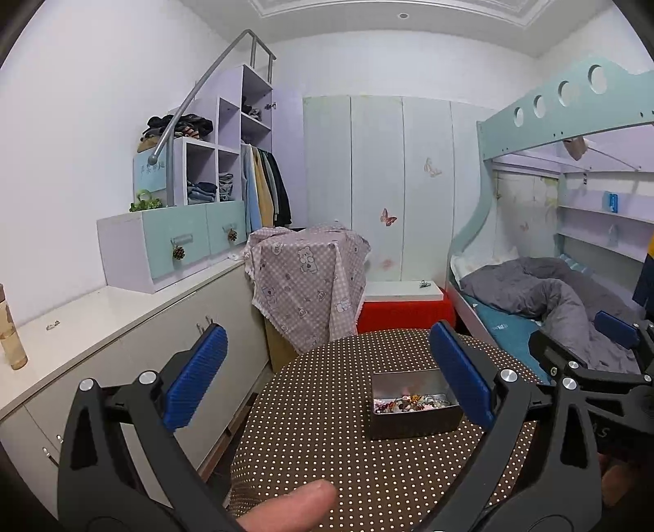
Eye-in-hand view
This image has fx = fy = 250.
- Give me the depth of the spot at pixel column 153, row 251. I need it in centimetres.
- roughly 74.1 cm
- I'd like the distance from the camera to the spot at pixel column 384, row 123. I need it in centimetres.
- roughly 170.3 cm
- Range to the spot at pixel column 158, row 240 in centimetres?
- roughly 76.0 cm
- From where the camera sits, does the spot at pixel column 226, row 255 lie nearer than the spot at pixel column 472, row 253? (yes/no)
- yes
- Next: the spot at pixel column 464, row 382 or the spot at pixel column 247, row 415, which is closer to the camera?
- the spot at pixel column 464, row 382
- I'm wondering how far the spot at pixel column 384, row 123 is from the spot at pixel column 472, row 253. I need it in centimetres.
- roughly 122.3 cm
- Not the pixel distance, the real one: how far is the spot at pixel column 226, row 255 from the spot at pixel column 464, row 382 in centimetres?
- roughly 126.8 cm
